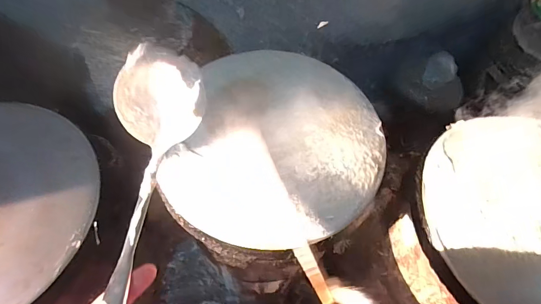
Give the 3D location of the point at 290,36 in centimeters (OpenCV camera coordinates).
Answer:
(7.1, -40.4, 124.6)

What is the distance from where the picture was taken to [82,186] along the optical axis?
1.783 ft

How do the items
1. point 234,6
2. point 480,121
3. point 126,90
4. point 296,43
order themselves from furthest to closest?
point 296,43 > point 234,6 > point 480,121 > point 126,90

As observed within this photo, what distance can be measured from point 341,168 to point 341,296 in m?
0.202

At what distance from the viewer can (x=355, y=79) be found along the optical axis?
1454 mm

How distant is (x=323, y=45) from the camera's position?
1328 mm

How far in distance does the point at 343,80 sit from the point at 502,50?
3.644 ft

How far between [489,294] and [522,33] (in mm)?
1159

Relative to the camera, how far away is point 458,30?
1396 mm

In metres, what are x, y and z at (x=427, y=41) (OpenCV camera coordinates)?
(0.625, -0.439, 1.417)

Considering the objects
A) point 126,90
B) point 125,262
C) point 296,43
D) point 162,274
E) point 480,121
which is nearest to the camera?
point 125,262

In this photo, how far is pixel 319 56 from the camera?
1353 mm

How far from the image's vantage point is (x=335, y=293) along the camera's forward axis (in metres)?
0.449

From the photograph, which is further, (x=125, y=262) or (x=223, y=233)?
(x=223, y=233)

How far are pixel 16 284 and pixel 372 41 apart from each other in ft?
4.245

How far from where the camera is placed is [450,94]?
131.0 cm

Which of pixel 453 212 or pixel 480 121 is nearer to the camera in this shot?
pixel 453 212

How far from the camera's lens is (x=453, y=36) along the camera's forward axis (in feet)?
4.614

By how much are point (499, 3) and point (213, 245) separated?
4.598 feet

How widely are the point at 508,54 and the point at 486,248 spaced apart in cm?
119.8

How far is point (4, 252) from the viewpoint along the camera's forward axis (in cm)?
49.0

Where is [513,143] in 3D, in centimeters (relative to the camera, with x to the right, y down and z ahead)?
(40.9, -1.5, 59.8)

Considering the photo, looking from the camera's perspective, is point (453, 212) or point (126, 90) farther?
point (453, 212)
